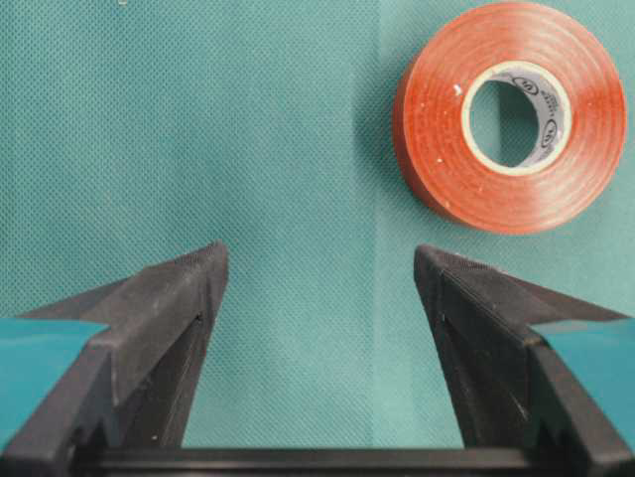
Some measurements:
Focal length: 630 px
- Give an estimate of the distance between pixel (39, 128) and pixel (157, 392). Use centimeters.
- I'd say 11.7 centimeters.
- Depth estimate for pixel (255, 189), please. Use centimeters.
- Around 21.2 centimeters.
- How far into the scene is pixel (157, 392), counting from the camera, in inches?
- The camera is 5.0 inches from pixel (157, 392).
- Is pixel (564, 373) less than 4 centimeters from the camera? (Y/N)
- N
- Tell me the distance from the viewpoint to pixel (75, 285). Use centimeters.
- The depth is 20.7 centimeters.
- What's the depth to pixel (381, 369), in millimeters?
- Looks like 218 millimeters.
